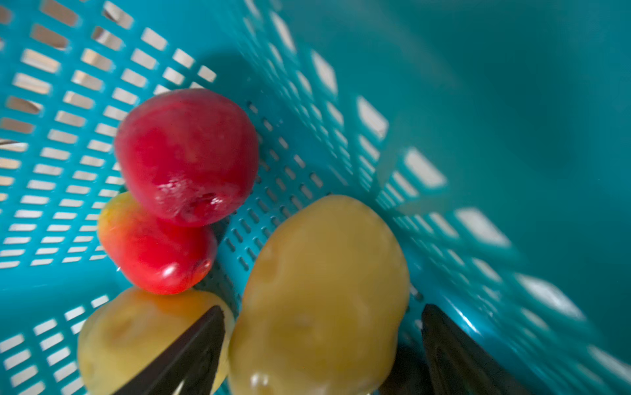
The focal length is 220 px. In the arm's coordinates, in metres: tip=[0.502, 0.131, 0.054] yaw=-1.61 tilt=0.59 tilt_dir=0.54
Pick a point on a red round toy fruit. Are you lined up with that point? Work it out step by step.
Red round toy fruit: pixel (185, 142)
Spot straight below the gripper: (321, 318)
Offset right in the image ≈ -0.048 m
Offset up in the image ≈ 0.069 m
Image right, in the arm's axes = (cos(yaw), sin(yaw)) = (cos(-1.61), sin(-1.61)) = (-0.039, -0.999)
Image up, in the arm's axes = (-sin(yaw), cos(yaw)) = (0.999, -0.039)
Move = offset right · image right + offset up · image up = -0.048 · (-0.039, -0.999) + 0.069 · (0.999, -0.039) = (0.071, 0.045) m
Target = tip + move = (0.502, 0.131) + (0.071, 0.045) = (0.573, 0.176) m
Length of the move = √(0.071² + 0.045²) = 0.084 m
Lined up (within 0.02 m)? 0.084 ≥ 0.02, so no
